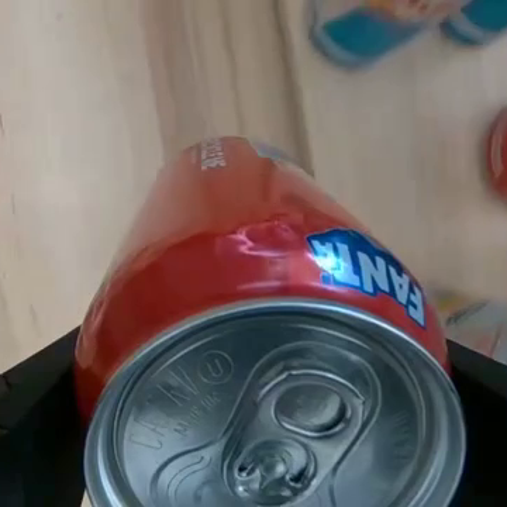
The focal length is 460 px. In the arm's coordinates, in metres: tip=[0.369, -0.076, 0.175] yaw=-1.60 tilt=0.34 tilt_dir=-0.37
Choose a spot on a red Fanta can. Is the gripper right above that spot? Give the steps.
Red Fanta can: pixel (266, 395)
Where the gripper would land: (252, 333)
Gap right in the picture ≈ -0.006 m, after correcting for the viewing angle (in raw pixels, the point is right of the landing spot)
Gap up in the picture ≈ -0.001 m
Picture right, in the arm's axes = (cos(yaw), sin(yaw)) = (cos(-1.60), sin(-1.60)) = (-0.029, -1.000)
Picture up, in the arm's axes = (-sin(yaw), cos(yaw)) = (1.000, -0.029)
Move = gap right * picture right + gap up * picture up = -0.006 * (-0.029, -1.000) + (-0.001) * (1.000, -0.029) = (-0.001, 0.006) m
New position = tip + move = (0.369, -0.076) + (-0.001, 0.006) = (0.368, -0.070) m
Distance to move = sqrt((-0.001)^2 + 0.006^2) = 0.006 m
Lined up (within 0.02 m)? 0.006 < 0.02, so yes
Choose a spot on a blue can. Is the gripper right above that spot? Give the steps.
Blue can: pixel (468, 33)
Where the gripper would land: (252, 333)
Gap right in the picture ≈ 0.141 m
Gap up in the picture ≈ 0.130 m
Picture right, in the arm's axes = (cos(yaw), sin(yaw)) = (cos(-1.60), sin(-1.60)) = (-0.029, -1.000)
Picture up, in the arm's axes = (-sin(yaw), cos(yaw)) = (1.000, -0.029)
Move = gap right * picture right + gap up * picture up = 0.141 * (-0.029, -1.000) + 0.130 * (1.000, -0.029) = (0.126, -0.145) m
New position = tip + move = (0.369, -0.076) + (0.126, -0.145) = (0.495, -0.221) m
Distance to move = sqrt(0.126^2 + (-0.145)^2) = 0.192 m
Lined up (within 0.02 m)? 0.192 >= 0.02, so no
